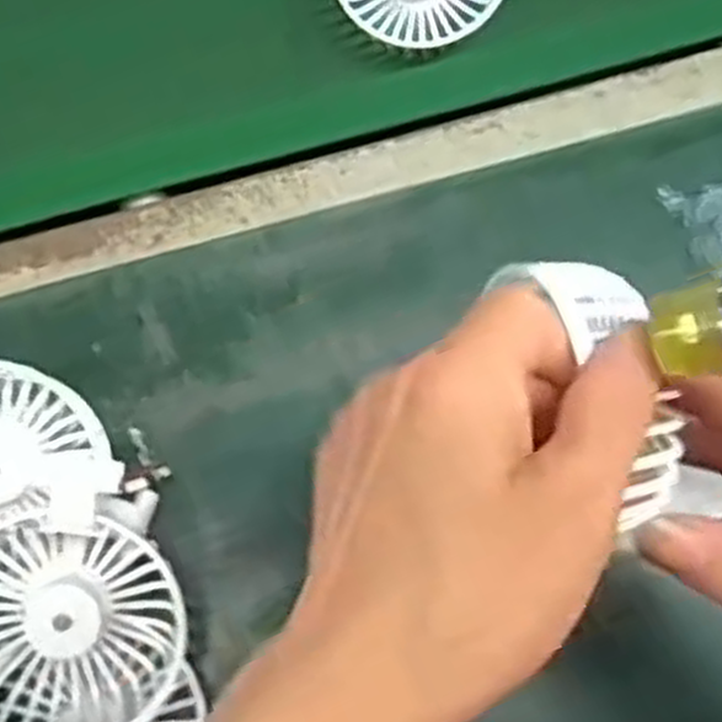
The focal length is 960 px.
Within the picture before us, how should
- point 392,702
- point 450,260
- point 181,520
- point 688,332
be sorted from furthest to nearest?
point 450,260
point 181,520
point 688,332
point 392,702

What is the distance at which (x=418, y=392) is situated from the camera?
23.4 cm

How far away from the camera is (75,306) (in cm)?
43.1

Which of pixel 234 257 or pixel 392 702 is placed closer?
pixel 392 702

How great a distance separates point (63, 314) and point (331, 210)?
0.446ft

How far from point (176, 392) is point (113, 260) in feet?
0.242

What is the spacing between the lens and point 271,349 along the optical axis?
442 mm

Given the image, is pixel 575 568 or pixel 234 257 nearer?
pixel 575 568

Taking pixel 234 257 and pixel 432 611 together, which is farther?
pixel 234 257

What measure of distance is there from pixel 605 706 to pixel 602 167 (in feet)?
0.842

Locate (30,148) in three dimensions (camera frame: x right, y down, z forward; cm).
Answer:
(-20.3, -13.1, 57.4)

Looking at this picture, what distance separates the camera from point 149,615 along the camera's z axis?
0.370 meters

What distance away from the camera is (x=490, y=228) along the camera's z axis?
0.463 meters

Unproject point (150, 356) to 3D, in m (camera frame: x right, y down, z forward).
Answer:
(-0.096, -0.002, 0.431)

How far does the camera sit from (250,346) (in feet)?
1.446

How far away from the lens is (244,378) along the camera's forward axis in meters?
0.437

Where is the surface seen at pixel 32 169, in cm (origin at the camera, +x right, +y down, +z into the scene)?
(-20.2, -11.8, 57.7)

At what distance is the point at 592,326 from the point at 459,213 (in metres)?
0.200

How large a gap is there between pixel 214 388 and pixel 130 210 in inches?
3.87

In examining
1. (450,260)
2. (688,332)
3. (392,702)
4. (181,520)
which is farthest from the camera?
(450,260)

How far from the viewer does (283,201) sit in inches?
18.44

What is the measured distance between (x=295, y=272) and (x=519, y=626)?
26.4cm

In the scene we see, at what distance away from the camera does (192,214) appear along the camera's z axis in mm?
458
